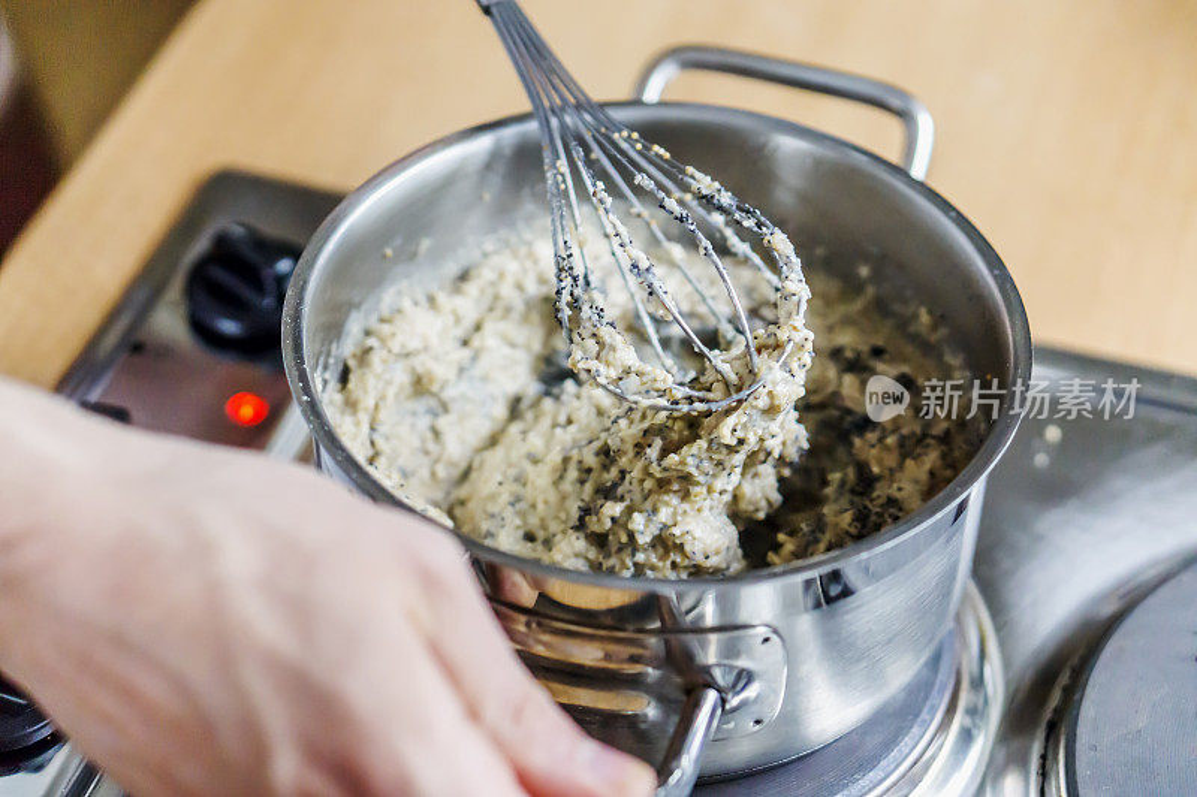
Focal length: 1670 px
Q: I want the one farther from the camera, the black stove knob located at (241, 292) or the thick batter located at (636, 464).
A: The black stove knob
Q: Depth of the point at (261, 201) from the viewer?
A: 59.8 cm
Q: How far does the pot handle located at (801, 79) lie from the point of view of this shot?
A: 51.3 cm
